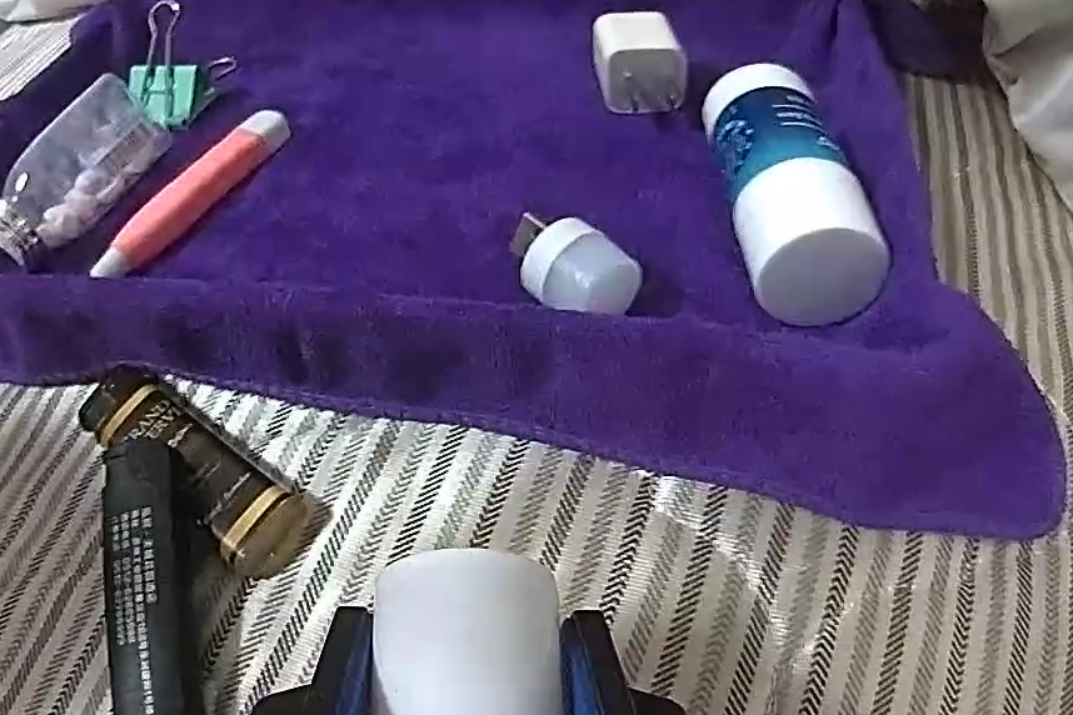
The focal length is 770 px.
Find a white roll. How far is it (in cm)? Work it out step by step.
Pixel: (470, 666)
Edges: (373, 671), (563, 671)
Apparent size = 563 - 373 = 190 px
Actual size: about 2.7 cm
Distance = focal length * actual size / apparent size = 770 * 2.7 / 190 = 10.9 cm
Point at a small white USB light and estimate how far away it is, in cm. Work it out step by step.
Pixel: (579, 266)
Edges: (519, 261), (641, 270)
Apparent size = sqrt((641 - 519)^2 + (270 - 261)^2) = 122 px
Actual size: about 3.0 cm
Distance = focal length * actual size / apparent size = 770 * 3.0 / 122 = 18.9 cm
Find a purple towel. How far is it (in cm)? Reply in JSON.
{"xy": [403, 348], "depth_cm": 17.0}
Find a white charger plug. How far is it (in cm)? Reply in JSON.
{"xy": [637, 60], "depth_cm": 22.6}
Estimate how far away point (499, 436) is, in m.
0.185
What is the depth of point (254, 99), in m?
0.284
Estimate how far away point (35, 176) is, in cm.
23.1
